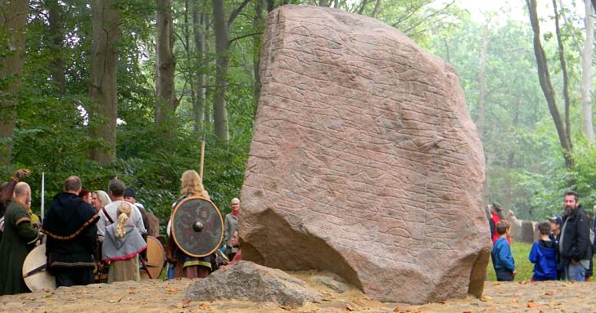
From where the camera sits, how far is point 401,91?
9344 millimetres

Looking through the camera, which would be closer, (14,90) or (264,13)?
(14,90)

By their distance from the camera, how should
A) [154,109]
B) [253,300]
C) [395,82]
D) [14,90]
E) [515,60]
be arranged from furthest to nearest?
[515,60], [154,109], [14,90], [395,82], [253,300]

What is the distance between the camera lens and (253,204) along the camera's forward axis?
8523 mm

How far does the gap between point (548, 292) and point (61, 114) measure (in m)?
8.45

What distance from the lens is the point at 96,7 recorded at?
707 inches

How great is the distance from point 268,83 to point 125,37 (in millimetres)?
11347

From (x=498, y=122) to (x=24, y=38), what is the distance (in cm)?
4922

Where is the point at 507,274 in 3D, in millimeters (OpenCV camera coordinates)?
(3002, 1697, 11977)

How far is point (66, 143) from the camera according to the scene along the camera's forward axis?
532 inches

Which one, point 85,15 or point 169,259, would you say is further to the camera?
point 85,15

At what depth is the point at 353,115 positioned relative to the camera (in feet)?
30.0

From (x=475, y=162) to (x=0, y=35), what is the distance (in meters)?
5.97

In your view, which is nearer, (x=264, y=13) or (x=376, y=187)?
(x=376, y=187)

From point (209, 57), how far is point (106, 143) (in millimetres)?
11033

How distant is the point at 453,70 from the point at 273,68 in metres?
2.26

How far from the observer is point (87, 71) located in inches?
850

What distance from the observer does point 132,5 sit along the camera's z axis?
17.8 m

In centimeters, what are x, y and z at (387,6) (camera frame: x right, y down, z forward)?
(386, -646, 3609)

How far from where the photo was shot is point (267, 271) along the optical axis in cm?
805

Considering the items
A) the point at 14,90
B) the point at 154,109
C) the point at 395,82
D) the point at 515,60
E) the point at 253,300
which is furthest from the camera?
the point at 515,60

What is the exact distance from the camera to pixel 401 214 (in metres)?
8.92

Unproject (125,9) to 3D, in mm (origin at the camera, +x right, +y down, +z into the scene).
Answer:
(-3626, -3100, 17625)
